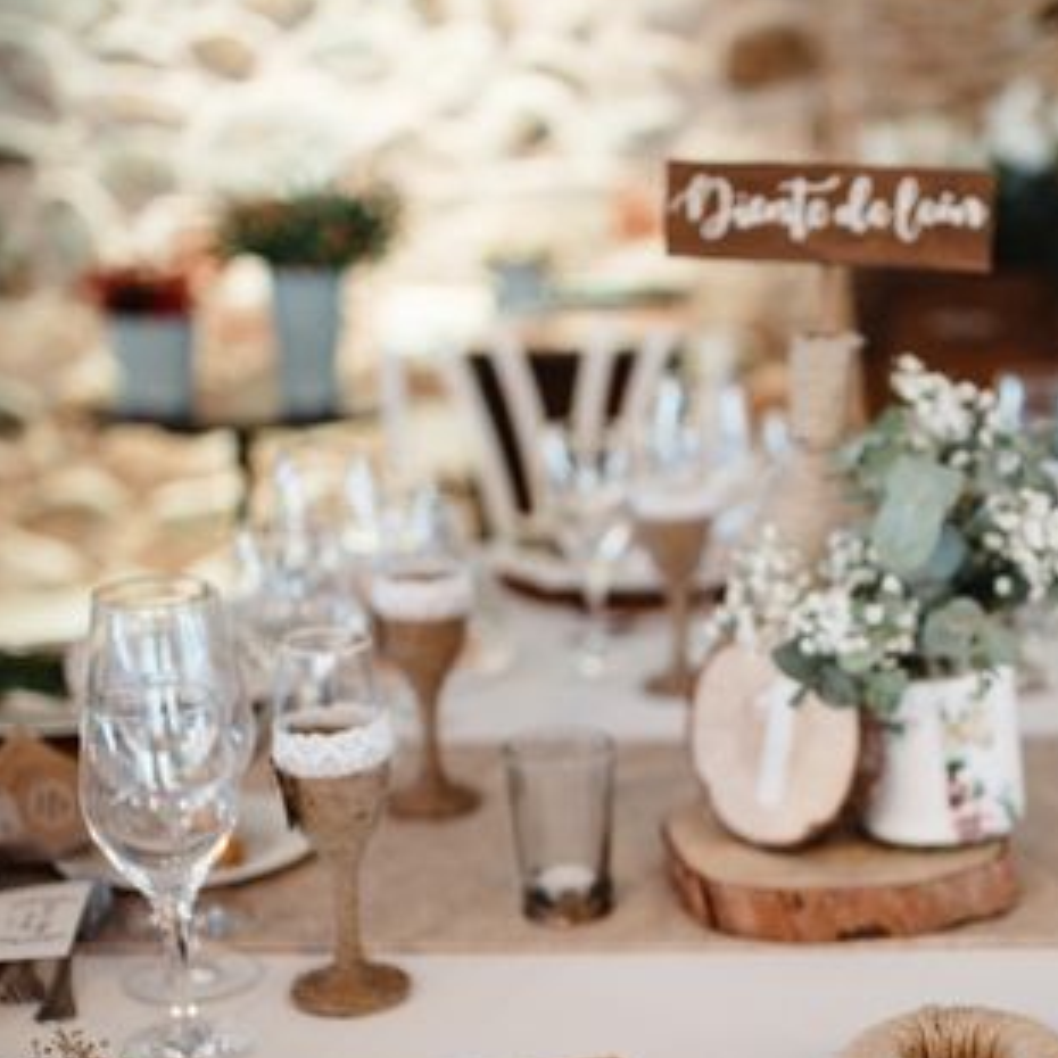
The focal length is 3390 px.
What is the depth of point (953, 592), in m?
1.649
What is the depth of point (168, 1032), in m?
1.527
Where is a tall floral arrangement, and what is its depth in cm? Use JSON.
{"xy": [930, 554], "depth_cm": 161.0}
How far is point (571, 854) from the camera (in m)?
1.677
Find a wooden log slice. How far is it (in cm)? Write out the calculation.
Pixel: (831, 885)
Endpoints: (670, 875), (1015, 895)
Apparent size = sqrt((1015 - 670)**2 + (895 - 875)**2) = 346 px
Physical size ~ 16.8 cm
Depth = focal length * physical size / apparent size = 3390 * 16.8 / 346 = 164.6 cm
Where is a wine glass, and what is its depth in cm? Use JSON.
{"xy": [165, 779], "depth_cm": 149.3}
